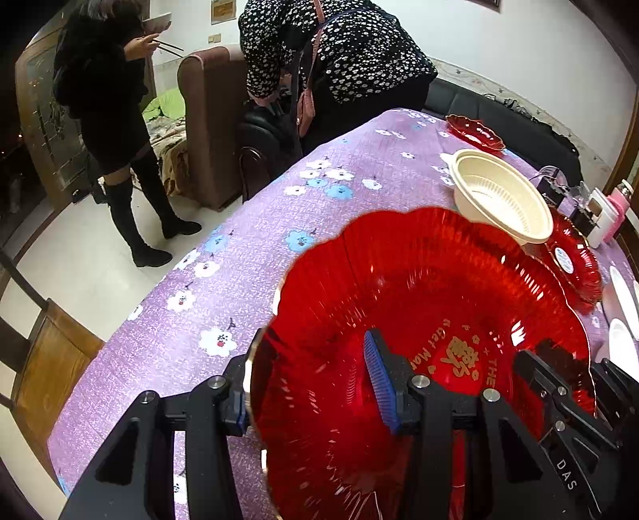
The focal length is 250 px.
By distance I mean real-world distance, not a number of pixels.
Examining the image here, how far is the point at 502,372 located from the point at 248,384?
0.517ft

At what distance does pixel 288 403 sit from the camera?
0.096 meters

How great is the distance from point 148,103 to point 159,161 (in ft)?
5.959

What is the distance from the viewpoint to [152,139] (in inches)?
48.27

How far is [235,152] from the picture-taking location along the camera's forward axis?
116.0 centimetres

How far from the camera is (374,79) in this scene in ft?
1.478

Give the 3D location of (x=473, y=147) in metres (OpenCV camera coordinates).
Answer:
(0.339, -0.268, 0.412)

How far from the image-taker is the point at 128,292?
97.3 cm

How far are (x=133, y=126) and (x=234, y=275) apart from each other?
101.5 cm

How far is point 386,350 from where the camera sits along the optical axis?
0.313 feet

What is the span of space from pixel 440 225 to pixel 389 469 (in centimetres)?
16.0

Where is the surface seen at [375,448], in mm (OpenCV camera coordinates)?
(28, 89, 97)

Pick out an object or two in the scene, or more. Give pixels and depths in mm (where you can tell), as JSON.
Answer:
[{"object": "purple floral tablecloth", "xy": [239, 256], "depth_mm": 169}, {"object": "brown armchair", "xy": [208, 119], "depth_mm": 891}, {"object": "wooden chair", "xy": [52, 360]}]

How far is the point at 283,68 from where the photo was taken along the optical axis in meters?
0.598

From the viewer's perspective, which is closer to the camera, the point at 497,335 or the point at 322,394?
the point at 322,394

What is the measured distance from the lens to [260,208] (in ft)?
0.672

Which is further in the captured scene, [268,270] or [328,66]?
[328,66]

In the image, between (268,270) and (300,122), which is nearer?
(268,270)
